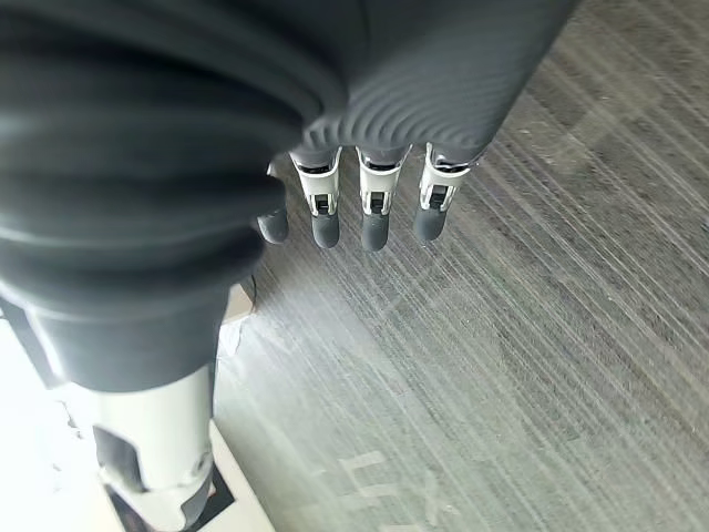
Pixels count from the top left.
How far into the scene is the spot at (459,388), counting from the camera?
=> ~829 mm.
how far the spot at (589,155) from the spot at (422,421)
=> ~733 mm.
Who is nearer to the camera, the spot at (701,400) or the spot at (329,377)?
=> The spot at (701,400).
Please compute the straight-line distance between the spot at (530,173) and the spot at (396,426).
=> ~784 mm.
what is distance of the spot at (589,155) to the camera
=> ~508 mm.
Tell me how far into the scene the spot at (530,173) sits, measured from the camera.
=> ~570 mm.
